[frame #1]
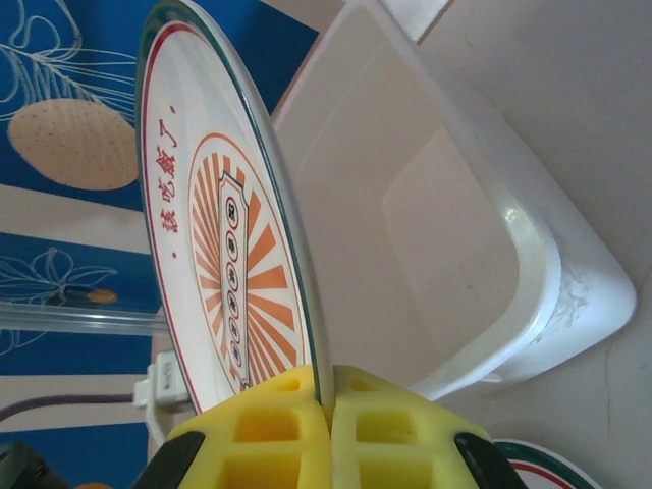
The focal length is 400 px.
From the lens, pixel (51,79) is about 492 millimetres away.
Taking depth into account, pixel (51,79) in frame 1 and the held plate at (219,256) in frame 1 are 495 millimetres apart.
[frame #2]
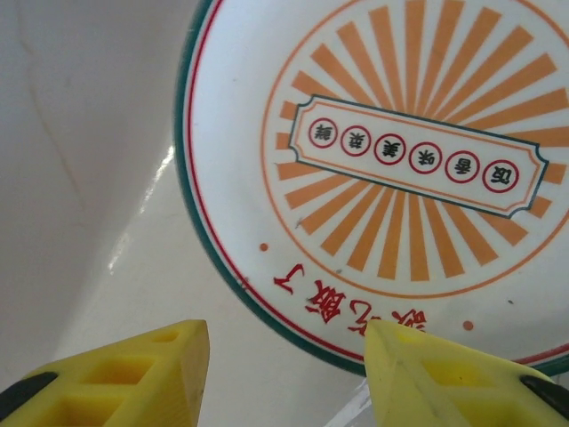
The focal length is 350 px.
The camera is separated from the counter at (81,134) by 168 millimetres.
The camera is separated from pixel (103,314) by 181 millimetres.
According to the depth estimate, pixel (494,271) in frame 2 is 125 millimetres from the camera.
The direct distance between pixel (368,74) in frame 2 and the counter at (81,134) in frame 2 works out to 136 millimetres.
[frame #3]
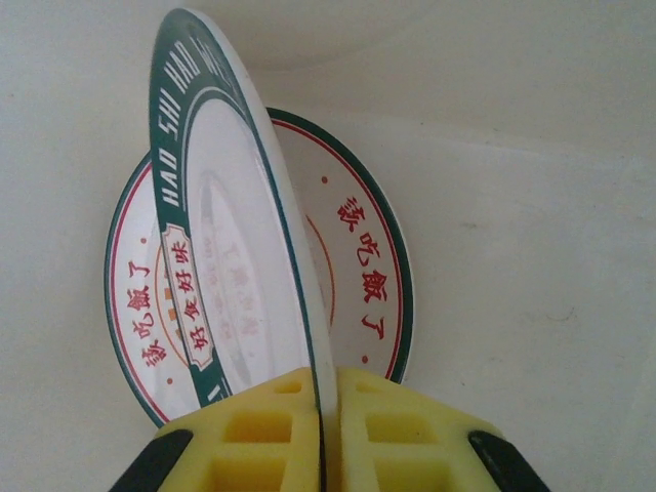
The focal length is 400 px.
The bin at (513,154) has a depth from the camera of 162 millimetres.
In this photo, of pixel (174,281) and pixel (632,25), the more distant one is pixel (174,281).
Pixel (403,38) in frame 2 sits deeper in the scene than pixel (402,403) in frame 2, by 51 millimetres.
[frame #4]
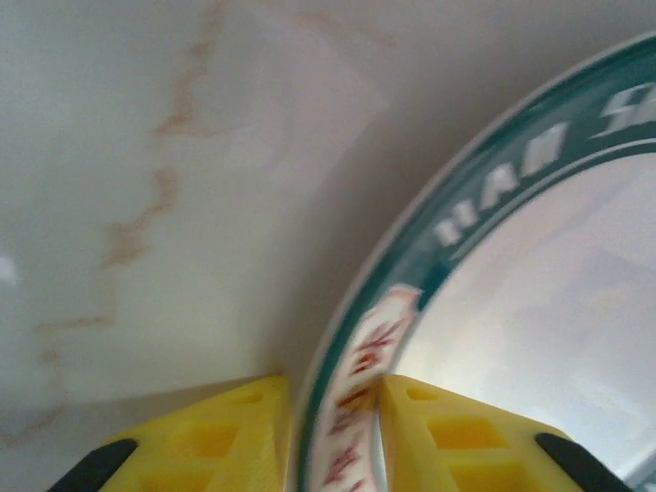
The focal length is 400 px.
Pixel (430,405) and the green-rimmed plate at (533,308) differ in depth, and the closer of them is pixel (430,405).
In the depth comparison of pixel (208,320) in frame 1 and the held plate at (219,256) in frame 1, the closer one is the held plate at (219,256) in frame 1.
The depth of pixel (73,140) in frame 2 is 170 millimetres.
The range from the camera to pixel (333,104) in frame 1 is 461 millimetres.
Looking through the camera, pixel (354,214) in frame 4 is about 78 millimetres away.
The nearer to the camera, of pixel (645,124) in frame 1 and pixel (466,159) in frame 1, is pixel (466,159) in frame 1.
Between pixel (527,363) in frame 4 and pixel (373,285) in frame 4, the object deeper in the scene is pixel (527,363) in frame 4.
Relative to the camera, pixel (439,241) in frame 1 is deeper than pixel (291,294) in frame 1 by 334 millimetres.
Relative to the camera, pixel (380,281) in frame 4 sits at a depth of 79 millimetres.
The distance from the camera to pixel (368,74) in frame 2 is 124 millimetres.
